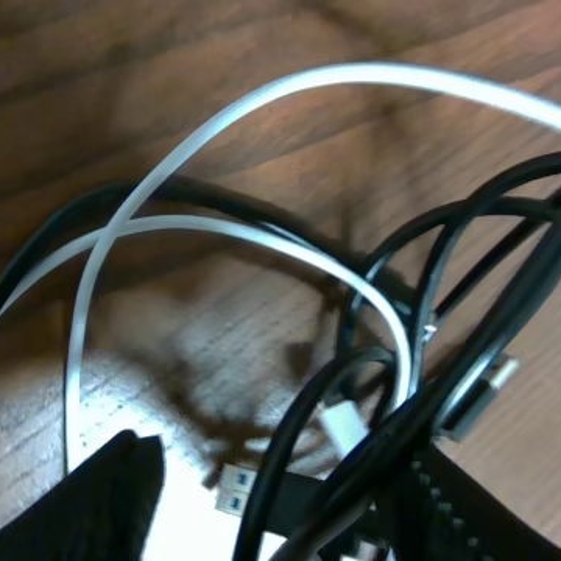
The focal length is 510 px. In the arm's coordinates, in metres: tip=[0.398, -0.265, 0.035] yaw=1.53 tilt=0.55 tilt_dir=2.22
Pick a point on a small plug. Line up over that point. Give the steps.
Small plug: at (234, 486)
Where the gripper would land: (199, 393)
Error right in the image: about 0.009 m
Error up in the image: about -0.028 m
Image right, in the arm's axes = (cos(yaw), sin(yaw)) = (cos(1.53), sin(1.53)) = (0.041, 0.999)
Image up, in the arm's axes = (-sin(yaw), cos(yaw)) = (-0.999, 0.041)
Move = error right * image right + error up * image up = 0.009 * (0.041, 0.999) + (-0.028) * (-0.999, 0.041) = (0.028, 0.008) m
Goal = tip + move = (0.398, -0.265) + (0.028, 0.008) = (0.426, -0.257) m
Distance to move = sqrt(0.028^2 + 0.008^2) = 0.029 m
Lined up to begin with (within 0.02 m)? 0.029 >= 0.02, so no
